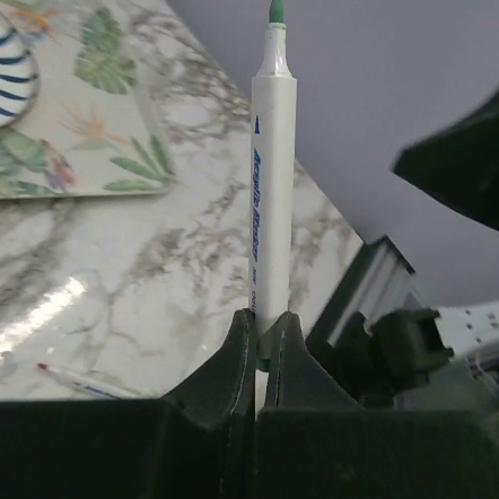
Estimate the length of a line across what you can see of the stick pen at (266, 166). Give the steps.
Actual span ≈ 1.2 cm
Opposite edges: (252, 166), (293, 167)
Span in the image = √((293 − 252)² + (167 − 166)²) = 41 px
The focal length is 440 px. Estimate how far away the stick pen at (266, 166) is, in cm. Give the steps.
Distance = focal length × actual span ÷ span in the image = 440 × 1.2 ÷ 41 = 12.9 cm
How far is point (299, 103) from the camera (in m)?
0.74
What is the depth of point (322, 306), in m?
0.63
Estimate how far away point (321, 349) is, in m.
0.59
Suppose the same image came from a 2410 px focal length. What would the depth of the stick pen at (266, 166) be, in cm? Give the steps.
Distance = focal length × actual span ÷ span in the image = 2410 × 1.2 ÷ 41 = 70.5 cm
